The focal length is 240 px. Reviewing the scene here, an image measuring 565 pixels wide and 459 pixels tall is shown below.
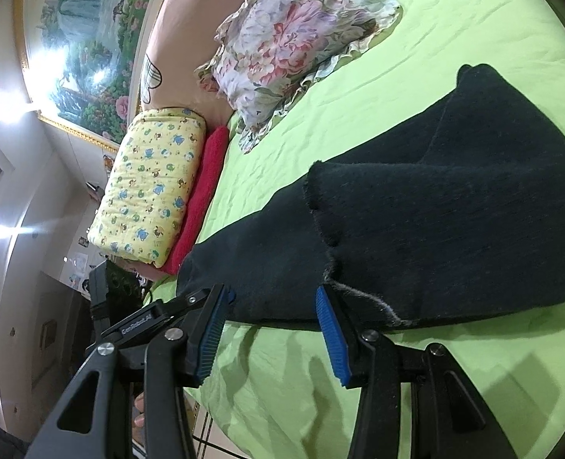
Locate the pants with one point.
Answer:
[447, 221]

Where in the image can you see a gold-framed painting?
(81,47)

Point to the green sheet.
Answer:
[466, 44]

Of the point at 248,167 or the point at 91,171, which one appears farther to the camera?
the point at 91,171

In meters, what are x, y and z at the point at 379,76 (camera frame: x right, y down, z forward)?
(0.117, -0.181, 0.223)

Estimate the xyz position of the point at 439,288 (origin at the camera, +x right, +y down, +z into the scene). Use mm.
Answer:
(76, 28, 94)

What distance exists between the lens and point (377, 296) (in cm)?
12.0

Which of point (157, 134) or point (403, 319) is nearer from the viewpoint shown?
point (403, 319)

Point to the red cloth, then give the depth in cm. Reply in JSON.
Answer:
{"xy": [204, 190], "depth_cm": 61.5}

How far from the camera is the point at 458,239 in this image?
3.53 inches

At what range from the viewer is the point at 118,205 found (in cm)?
58.0

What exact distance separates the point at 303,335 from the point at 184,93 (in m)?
0.696

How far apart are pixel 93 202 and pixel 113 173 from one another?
2.425 m

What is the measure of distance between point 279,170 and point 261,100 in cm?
18.7

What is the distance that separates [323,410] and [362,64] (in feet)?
1.255

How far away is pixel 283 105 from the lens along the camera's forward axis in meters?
0.425

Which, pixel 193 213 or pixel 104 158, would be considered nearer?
pixel 193 213

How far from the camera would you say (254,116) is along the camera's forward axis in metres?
0.466

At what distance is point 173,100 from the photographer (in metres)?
0.596

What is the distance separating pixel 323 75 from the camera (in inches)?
12.59

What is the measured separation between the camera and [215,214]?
53.5cm

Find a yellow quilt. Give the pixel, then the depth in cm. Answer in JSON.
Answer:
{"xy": [150, 182], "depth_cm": 59.9}
